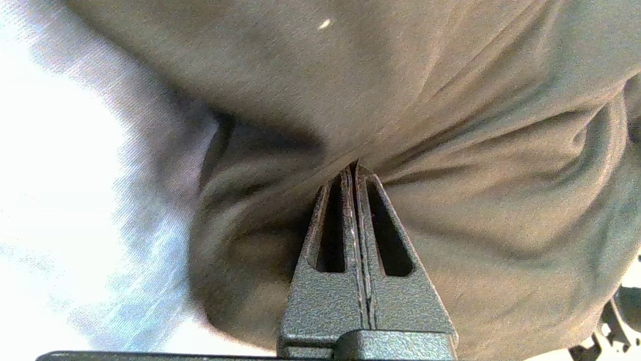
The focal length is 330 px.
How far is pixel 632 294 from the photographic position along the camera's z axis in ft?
1.278
